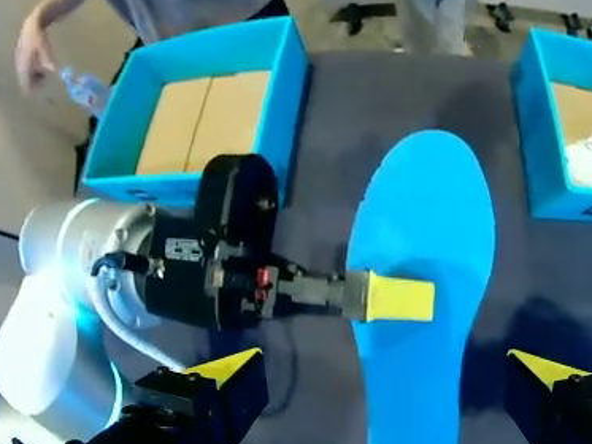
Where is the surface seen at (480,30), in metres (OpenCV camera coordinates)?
(0.913, -1.065, 1.389)

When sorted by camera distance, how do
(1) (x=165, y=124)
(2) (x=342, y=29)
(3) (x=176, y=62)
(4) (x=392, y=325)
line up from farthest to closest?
(2) (x=342, y=29) > (1) (x=165, y=124) > (3) (x=176, y=62) > (4) (x=392, y=325)

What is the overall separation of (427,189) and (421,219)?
2.1cm

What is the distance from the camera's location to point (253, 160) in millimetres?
210

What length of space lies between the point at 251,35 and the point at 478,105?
43.3 cm

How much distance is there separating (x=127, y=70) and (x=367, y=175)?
21.40 inches

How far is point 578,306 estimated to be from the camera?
381 millimetres

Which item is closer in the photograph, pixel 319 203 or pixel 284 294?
pixel 284 294

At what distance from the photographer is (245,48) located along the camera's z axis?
0.579 metres

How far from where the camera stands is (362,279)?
6.57 inches

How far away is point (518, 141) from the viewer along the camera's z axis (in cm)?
47.5

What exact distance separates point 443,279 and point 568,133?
52.7 centimetres

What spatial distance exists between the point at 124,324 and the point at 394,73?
586 mm

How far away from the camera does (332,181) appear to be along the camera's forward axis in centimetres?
54.8

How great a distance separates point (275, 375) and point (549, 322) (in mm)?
449

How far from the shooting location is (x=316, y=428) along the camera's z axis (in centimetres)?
45.8

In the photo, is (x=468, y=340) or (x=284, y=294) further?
(x=468, y=340)

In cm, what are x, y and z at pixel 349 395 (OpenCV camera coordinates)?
(7.0, 26.5, 45.8)

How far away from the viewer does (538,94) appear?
1.261 feet

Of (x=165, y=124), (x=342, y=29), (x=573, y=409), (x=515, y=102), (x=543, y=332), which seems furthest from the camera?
(x=342, y=29)

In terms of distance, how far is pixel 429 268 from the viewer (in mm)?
180

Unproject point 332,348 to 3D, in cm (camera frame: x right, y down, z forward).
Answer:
(4.9, 19.2, 48.3)
